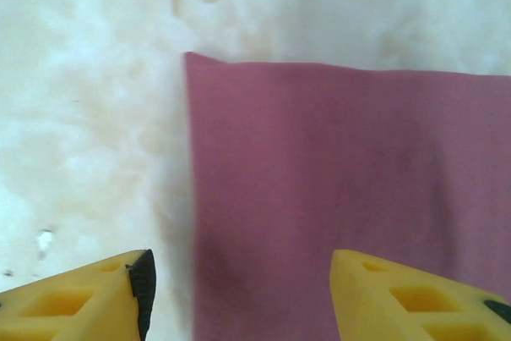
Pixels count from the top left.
how far is the maroon cloth @ <320, 158> away from the gripper tips
Give it in cm.
Answer:
Distance is 8.0 centimetres.
